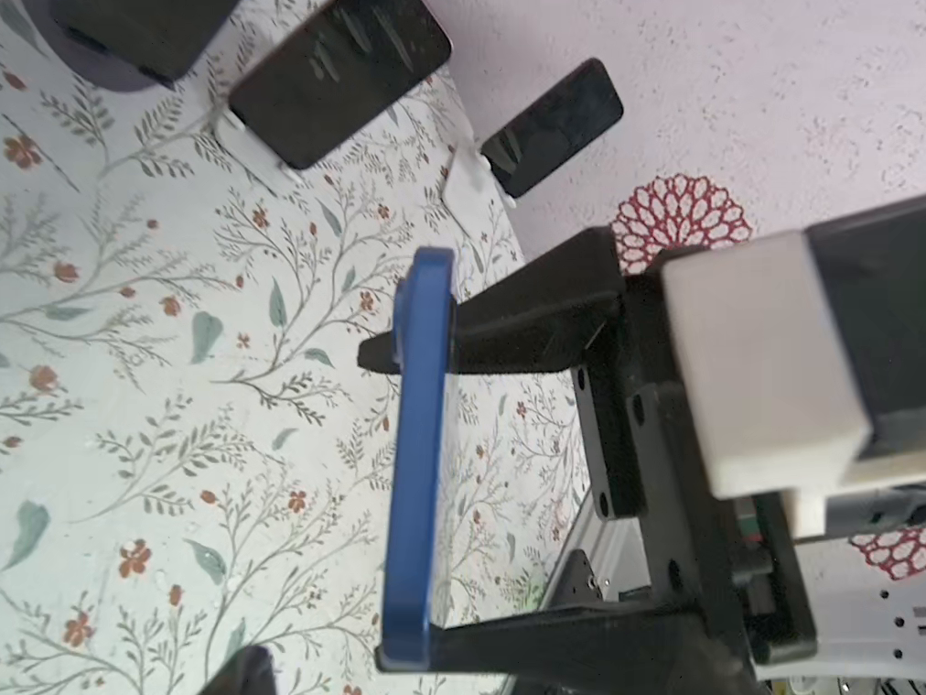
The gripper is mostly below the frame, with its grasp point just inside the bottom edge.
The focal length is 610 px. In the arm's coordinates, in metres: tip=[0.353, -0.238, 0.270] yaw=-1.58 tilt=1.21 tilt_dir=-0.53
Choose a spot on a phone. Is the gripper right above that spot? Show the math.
Phone: pixel (420, 447)
Where the gripper would land: (479, 680)
Gap right in the image ~ -0.005 m
Gap up in the image ~ 0.036 m
Image right, in the arm's axes = (cos(yaw), sin(yaw)) = (cos(-1.58), sin(-1.58)) = (-0.009, -1.000)
Image up, in the arm's axes = (-sin(yaw), cos(yaw)) = (1.000, -0.009)
Move = gap right * image right + gap up * image up = -0.005 * (-0.009, -1.000) + 0.036 * (1.000, -0.009) = (0.036, 0.005) m
Target = tip + move = (0.353, -0.238) + (0.036, 0.005) = (0.389, -0.233) m
Length of the move = sqrt(0.036**2 + 0.005**2) = 0.036 m
Lined up (within 0.02 m)? 0.036 >= 0.02, so no
